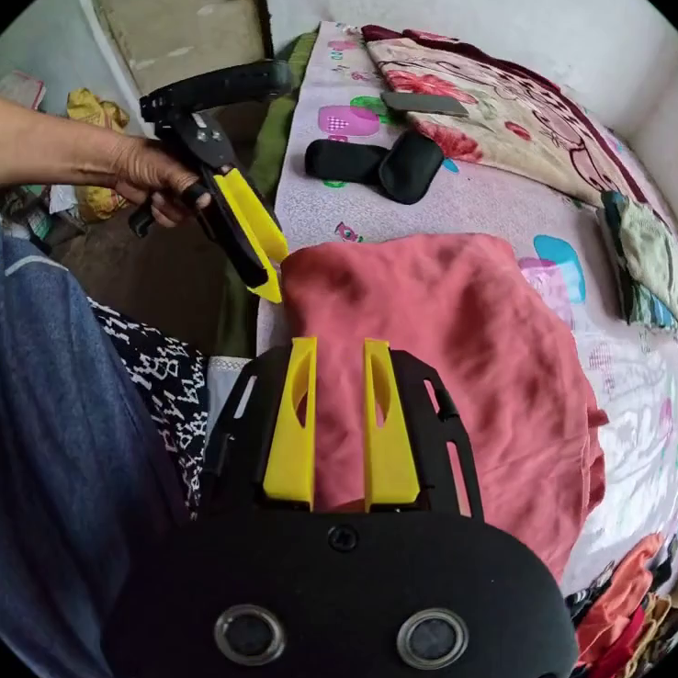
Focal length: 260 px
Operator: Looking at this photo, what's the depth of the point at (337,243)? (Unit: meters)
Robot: Approximately 0.316 meters.
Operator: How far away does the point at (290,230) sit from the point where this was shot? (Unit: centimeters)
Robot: Estimated at 40.6 centimeters.
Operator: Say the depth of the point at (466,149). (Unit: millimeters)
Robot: 440 millimeters, roughly.
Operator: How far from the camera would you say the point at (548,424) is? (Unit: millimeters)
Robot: It's about 301 millimeters away.
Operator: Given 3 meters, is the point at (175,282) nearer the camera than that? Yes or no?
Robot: Yes
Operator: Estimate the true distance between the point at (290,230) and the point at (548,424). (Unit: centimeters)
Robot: Roughly 51.6 centimeters in a straight line.
